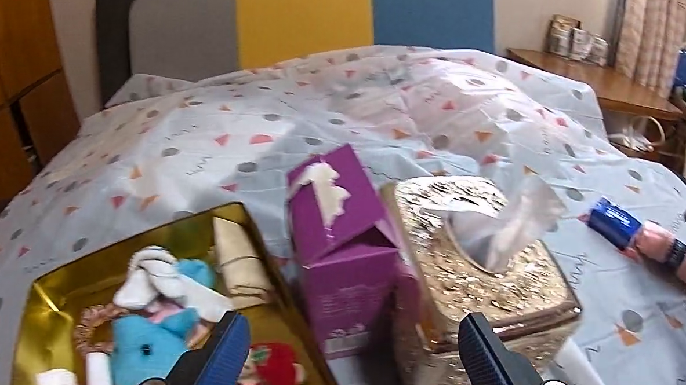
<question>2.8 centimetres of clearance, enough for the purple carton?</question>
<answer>No</answer>
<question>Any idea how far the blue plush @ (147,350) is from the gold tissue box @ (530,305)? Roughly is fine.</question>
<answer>Approximately 26 centimetres</answer>
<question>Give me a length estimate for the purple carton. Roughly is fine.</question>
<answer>Approximately 15 centimetres</answer>
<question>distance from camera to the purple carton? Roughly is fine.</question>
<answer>Approximately 21 centimetres</answer>
